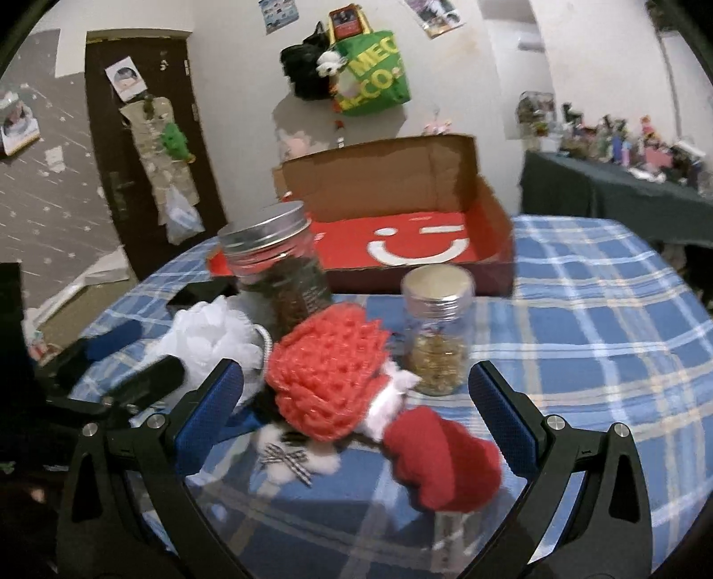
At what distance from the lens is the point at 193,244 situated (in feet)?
4.711

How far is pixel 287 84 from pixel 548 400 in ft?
5.264

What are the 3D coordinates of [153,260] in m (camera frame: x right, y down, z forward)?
(-1.056, -0.124, 1.165)

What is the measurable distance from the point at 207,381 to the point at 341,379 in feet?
0.193

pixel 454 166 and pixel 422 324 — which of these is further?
pixel 454 166

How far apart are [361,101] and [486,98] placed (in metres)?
0.588

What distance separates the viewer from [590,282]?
0.213m

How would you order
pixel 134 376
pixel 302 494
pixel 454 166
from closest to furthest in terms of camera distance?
1. pixel 134 376
2. pixel 302 494
3. pixel 454 166

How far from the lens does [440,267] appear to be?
0.155 m

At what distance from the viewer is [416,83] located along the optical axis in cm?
101.0

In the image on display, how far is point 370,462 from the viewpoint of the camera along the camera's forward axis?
132mm

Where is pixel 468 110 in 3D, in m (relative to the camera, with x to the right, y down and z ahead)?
(0.529, -0.809, 1.012)

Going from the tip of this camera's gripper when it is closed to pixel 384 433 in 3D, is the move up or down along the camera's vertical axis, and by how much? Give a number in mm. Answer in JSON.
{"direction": "down", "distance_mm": 43}

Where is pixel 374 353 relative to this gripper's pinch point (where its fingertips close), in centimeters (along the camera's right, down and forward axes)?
(0.9, 0.0, 1.1)

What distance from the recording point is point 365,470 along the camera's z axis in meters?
0.129

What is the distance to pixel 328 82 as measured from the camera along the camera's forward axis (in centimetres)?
97.9

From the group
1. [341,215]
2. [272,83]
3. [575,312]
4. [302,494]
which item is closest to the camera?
[302,494]

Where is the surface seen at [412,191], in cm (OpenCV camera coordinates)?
(10.1, -16.1, 45.0)

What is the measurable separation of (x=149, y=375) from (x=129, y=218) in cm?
141.6

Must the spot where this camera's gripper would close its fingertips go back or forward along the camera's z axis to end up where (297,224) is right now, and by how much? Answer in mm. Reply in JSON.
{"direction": "forward", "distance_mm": 20}

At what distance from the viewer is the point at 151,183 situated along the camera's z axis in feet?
3.605

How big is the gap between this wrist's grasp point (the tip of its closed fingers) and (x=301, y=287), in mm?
55

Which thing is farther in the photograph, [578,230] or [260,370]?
[578,230]

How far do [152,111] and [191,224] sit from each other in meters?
0.746

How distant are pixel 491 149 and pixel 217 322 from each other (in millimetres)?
1358

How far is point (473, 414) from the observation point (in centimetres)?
14.4
